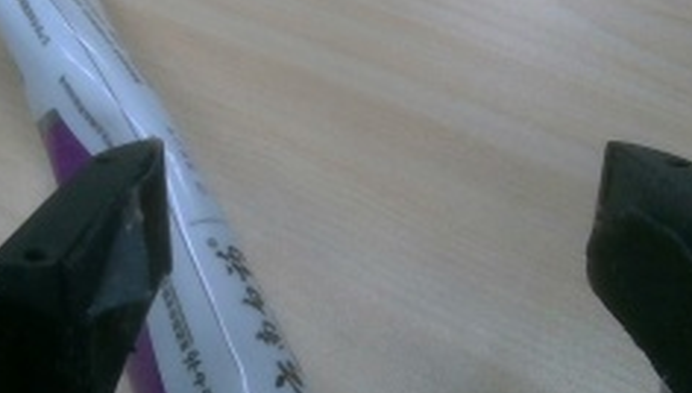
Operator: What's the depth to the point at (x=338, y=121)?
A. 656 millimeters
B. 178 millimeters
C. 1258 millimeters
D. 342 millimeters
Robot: B
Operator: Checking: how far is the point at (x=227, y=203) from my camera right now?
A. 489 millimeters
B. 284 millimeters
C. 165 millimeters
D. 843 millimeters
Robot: C
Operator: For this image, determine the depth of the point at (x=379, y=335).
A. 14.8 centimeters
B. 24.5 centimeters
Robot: A
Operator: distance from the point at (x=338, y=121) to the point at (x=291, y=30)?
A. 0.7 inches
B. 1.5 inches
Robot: B
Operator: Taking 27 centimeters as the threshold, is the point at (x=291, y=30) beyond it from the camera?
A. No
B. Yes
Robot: A
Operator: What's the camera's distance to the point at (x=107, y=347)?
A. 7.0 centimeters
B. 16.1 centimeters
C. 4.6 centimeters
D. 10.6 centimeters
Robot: A
